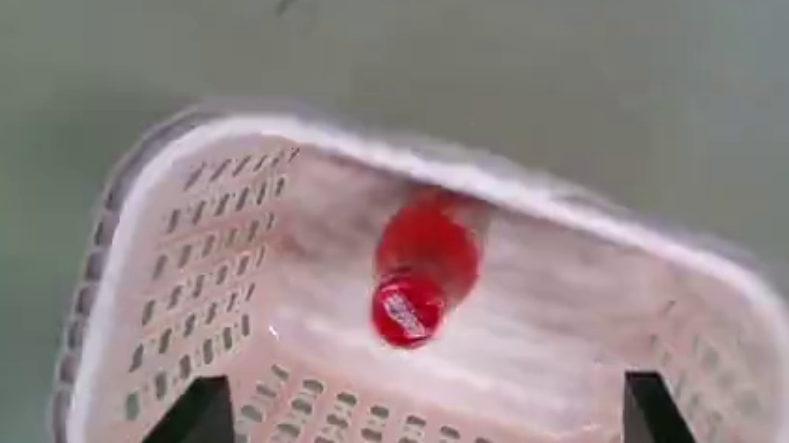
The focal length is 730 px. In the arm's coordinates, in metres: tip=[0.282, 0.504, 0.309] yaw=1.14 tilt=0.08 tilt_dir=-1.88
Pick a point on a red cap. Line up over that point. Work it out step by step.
Red cap: pixel (427, 270)
Going straight down, the gripper lands at: (501, 155)
Gap right in the picture ~ -0.031 m
Gap up in the picture ~ -0.042 m
Picture right, in the arm's axes = (cos(yaw), sin(yaw)) = (cos(1.14), sin(1.14)) = (0.418, 0.909)
Picture up, in the arm's axes = (-sin(yaw), cos(yaw)) = (-0.909, 0.418)
Move = gap right * picture right + gap up * picture up = -0.031 * (0.418, 0.909) + (-0.042) * (-0.909, 0.418) = (0.025, -0.046) m
Target = tip + move = (0.282, 0.504) + (0.025, -0.046) = (0.307, 0.458) m
Distance to move = sqrt(0.025**2 + (-0.046)**2) = 0.052 m
Already lined up (within 0.02 m)? 0.052 >= 0.02, so no
